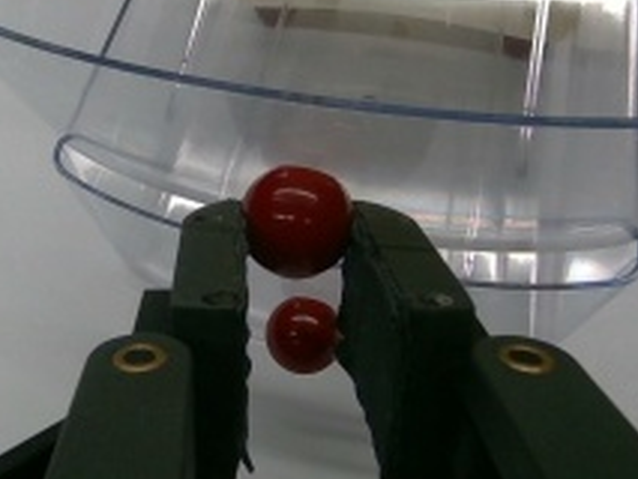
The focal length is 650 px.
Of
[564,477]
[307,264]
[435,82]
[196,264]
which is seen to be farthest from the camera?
[435,82]

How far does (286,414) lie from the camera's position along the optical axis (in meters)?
0.17

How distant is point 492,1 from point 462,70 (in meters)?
0.04

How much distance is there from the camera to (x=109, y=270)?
0.639 feet

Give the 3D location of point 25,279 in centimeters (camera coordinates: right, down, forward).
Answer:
(-9.1, 1.3, 19.3)

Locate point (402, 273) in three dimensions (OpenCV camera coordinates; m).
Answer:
(0.011, 0.004, 0.086)

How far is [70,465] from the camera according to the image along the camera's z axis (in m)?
0.05

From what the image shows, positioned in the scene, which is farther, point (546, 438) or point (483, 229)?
point (483, 229)

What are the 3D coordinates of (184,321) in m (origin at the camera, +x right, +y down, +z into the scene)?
(-0.016, 0.010, 0.076)

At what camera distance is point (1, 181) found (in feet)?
0.70

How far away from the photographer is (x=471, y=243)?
8.02 inches

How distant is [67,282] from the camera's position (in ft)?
0.63

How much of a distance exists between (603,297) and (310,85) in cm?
12.1

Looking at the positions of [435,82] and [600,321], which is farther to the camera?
[435,82]

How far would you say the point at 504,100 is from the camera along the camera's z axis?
0.776 feet

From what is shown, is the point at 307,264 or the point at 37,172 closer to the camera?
the point at 307,264

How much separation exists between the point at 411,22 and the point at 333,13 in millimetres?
31

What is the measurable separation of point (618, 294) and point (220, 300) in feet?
0.49

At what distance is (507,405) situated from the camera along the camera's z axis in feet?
0.22

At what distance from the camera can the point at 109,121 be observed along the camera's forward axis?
0.753ft

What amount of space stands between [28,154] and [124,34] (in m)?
0.07

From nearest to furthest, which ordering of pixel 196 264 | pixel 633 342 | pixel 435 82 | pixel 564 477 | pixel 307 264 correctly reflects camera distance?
pixel 564 477 < pixel 196 264 < pixel 307 264 < pixel 633 342 < pixel 435 82
